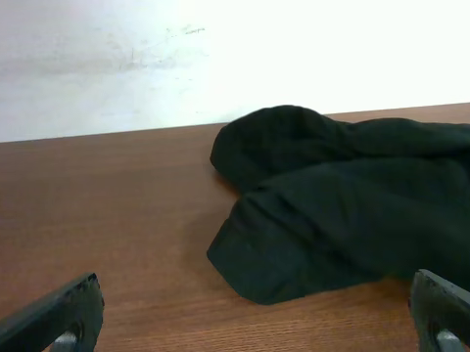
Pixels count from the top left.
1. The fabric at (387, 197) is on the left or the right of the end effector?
right
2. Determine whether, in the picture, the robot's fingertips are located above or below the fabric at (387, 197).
below
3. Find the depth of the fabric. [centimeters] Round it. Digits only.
30
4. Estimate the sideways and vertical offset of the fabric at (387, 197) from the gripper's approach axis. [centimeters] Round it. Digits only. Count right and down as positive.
[12, 8]
